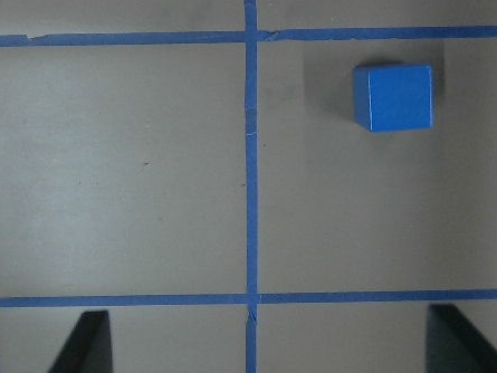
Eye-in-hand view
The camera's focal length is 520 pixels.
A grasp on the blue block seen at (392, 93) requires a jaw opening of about 6.1 cm.
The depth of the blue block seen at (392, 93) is 40.0 cm.
